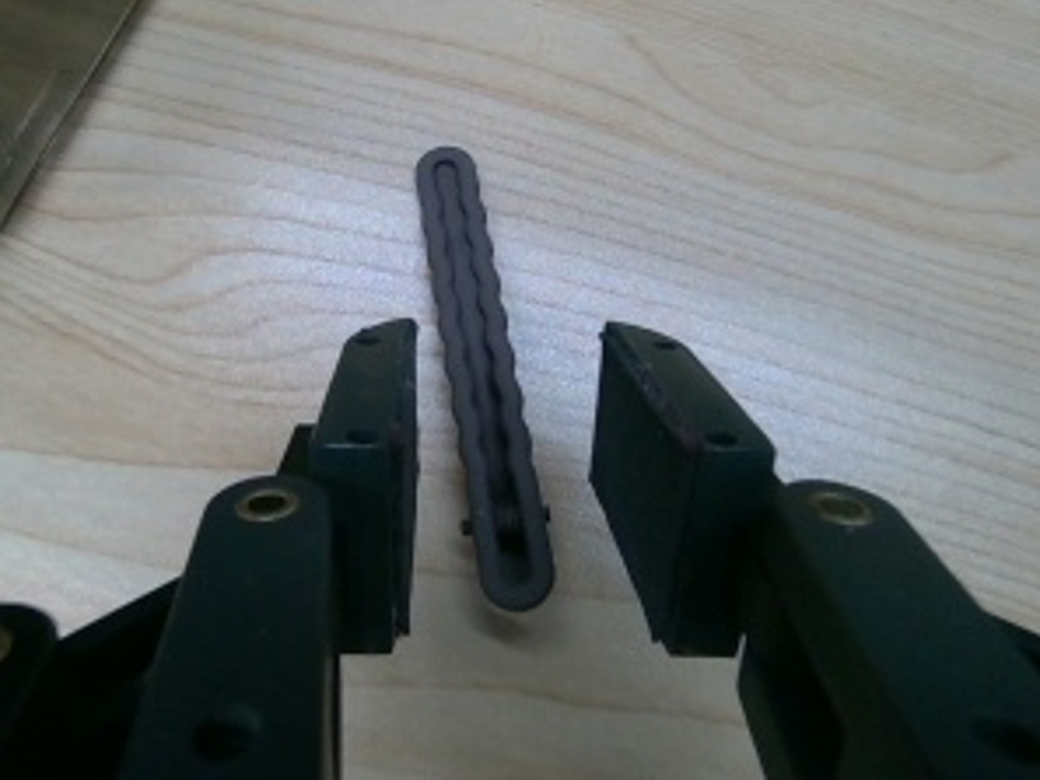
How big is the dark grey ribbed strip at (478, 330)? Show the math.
True size ≈ 8.1 cm
Edges: (451, 149), (521, 609)
Size in pixels = √((521 − 451)² + (609 − 149)²) = 465 px
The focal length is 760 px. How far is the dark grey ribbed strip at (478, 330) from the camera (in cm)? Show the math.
Distance = focal length × true size / size in pixels = 760 × 8.1 / 465 = 13.2 cm
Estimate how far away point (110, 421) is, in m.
0.12
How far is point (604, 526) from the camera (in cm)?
12.3
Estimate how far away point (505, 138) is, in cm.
14.3
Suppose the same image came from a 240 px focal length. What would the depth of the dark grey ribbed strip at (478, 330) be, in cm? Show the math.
Distance = focal length × true size / size in pixels = 240 × 8.1 / 465 = 4.2 cm
